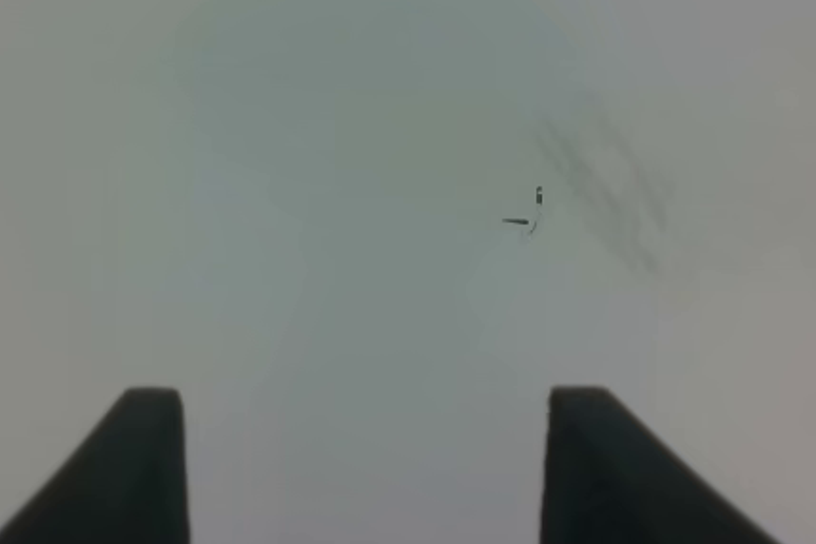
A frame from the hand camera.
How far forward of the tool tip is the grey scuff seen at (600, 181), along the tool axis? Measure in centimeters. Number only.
27
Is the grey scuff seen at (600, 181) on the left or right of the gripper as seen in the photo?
right
